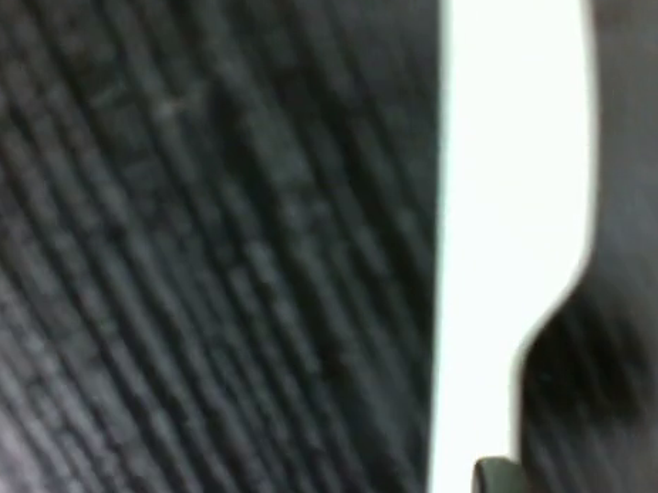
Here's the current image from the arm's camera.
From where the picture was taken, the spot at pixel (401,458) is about 14 centimetres away.
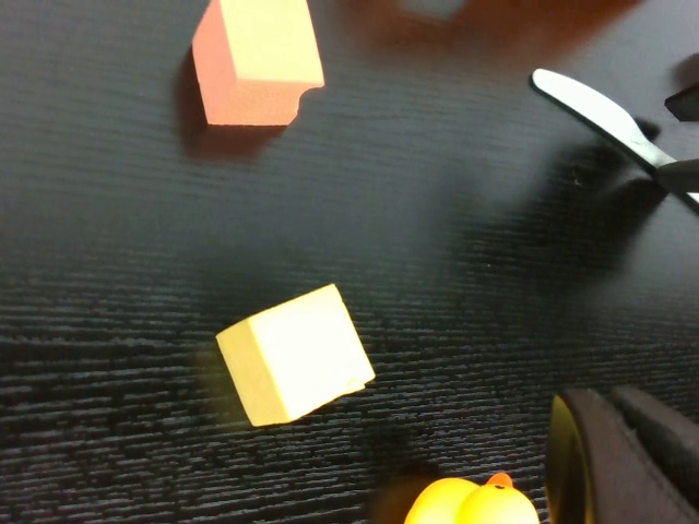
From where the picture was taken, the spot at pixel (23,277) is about 22 centimetres away.
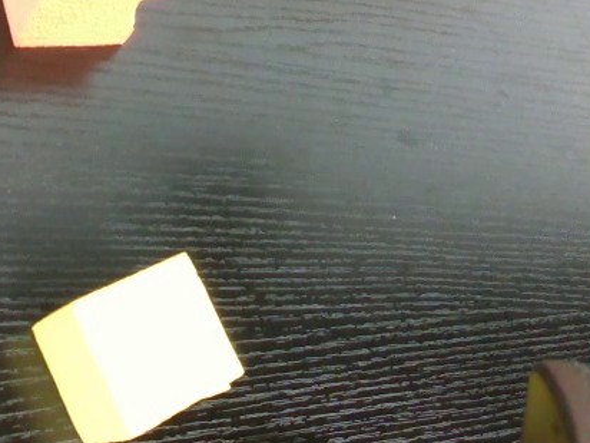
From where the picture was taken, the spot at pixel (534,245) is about 36 centimetres away.
